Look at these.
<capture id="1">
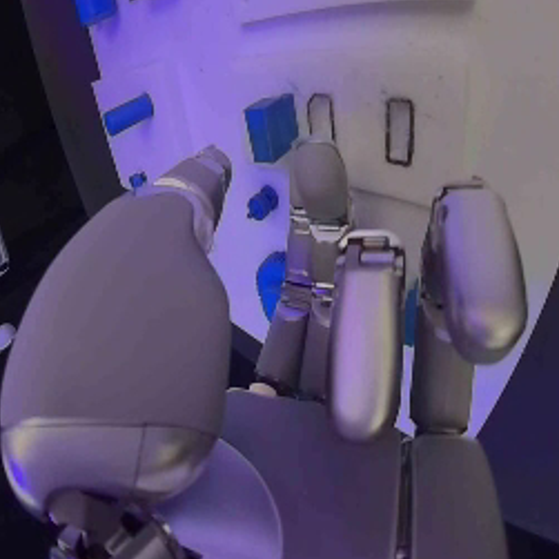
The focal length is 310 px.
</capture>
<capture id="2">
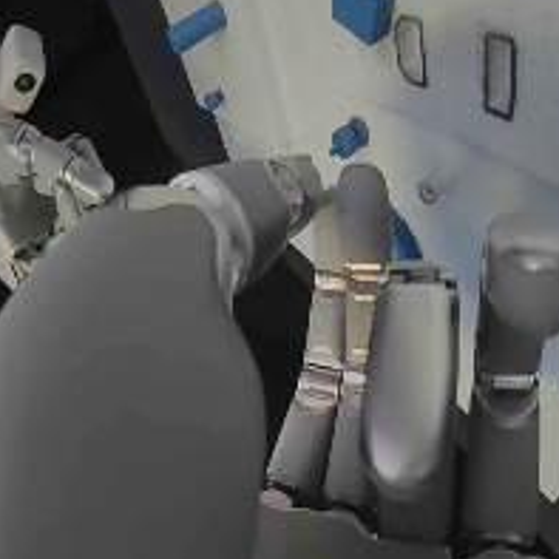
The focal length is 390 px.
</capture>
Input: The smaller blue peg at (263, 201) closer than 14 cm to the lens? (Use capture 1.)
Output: nope
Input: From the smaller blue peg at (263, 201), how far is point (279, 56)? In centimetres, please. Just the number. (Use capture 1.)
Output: 6.8
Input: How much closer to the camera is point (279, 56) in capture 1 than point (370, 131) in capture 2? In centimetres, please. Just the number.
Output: 6.0
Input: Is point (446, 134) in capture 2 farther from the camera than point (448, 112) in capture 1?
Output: yep
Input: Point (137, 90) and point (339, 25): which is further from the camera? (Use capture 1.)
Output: point (137, 90)
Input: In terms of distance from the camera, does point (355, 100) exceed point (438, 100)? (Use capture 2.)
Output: yep
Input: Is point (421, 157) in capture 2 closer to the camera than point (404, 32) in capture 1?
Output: nope
